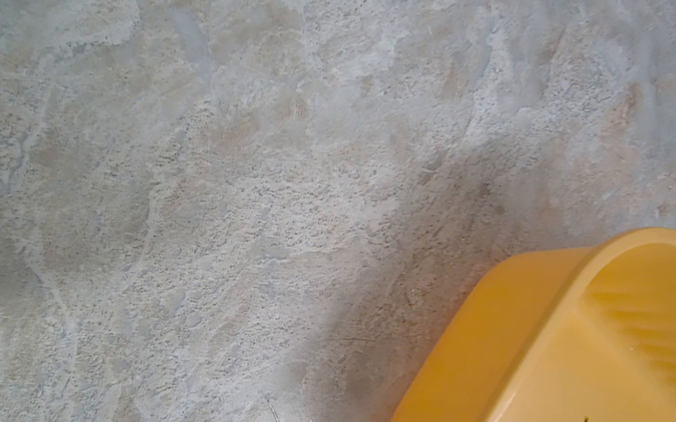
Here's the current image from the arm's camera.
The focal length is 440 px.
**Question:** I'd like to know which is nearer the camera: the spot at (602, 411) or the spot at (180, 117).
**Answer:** The spot at (180, 117).

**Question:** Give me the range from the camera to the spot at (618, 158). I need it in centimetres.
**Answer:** 27.4 cm.

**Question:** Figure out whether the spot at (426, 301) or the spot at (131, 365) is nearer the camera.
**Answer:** The spot at (131, 365).

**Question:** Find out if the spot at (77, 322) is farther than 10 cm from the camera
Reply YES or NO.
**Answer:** YES.

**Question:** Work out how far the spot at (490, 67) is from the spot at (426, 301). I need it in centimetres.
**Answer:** 10.9 cm.

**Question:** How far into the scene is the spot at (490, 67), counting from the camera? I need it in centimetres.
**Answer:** 24.0 cm.

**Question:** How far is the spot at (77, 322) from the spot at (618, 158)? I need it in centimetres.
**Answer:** 28.1 cm.

